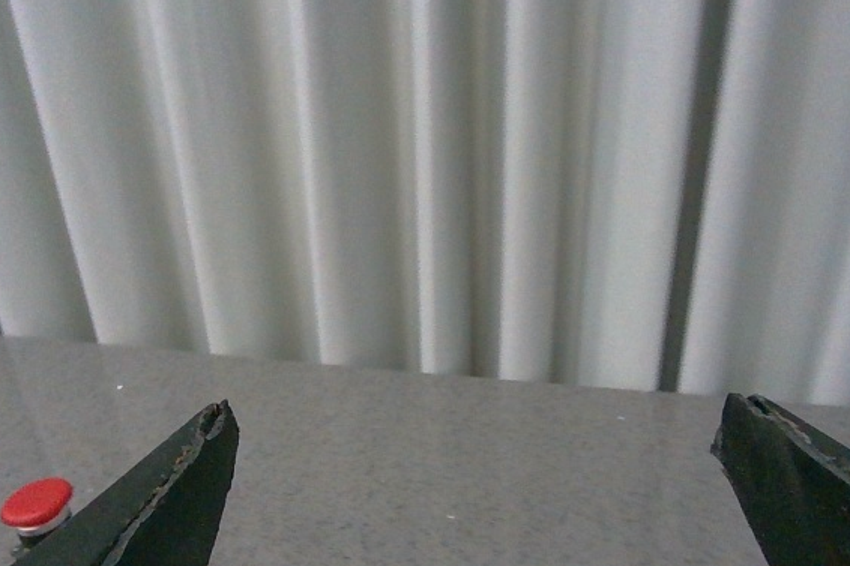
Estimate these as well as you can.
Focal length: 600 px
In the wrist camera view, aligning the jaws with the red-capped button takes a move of 24 centimetres left and 23 centimetres down.
